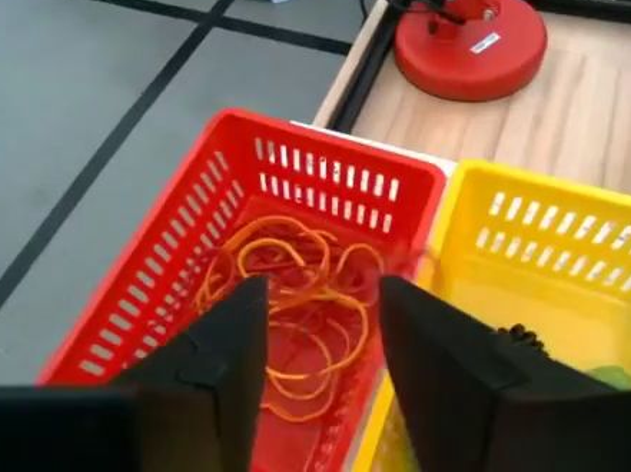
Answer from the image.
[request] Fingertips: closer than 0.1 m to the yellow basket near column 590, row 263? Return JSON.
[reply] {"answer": false}
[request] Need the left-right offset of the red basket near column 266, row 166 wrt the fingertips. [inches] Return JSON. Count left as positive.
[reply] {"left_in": 0.8}
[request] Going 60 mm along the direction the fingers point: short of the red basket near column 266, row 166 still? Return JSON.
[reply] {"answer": true}
